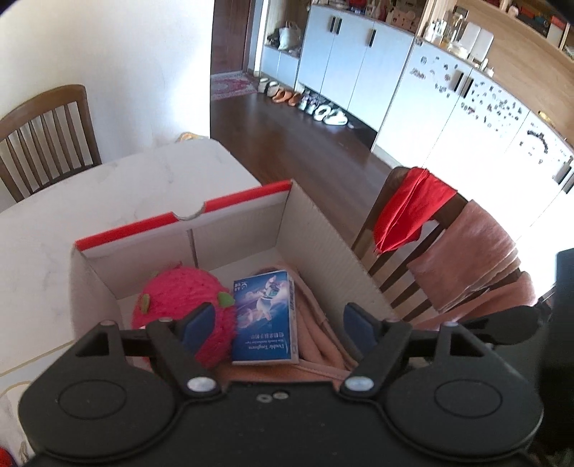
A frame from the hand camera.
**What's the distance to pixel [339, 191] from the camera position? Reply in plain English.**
Pixel [339, 191] appears at a camera distance of 1536 millimeters.

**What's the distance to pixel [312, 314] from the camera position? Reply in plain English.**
Pixel [312, 314] appears at a camera distance of 232 millimeters.

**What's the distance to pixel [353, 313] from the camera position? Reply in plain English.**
Pixel [353, 313] appears at a camera distance of 125 millimeters.

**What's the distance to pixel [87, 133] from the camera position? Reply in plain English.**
Pixel [87, 133] appears at a camera distance of 713 millimeters.

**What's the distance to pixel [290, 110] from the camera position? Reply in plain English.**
Pixel [290, 110] appears at a camera distance of 2109 millimeters.

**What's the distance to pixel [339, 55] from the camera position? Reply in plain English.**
Pixel [339, 55] appears at a camera distance of 1630 millimeters.

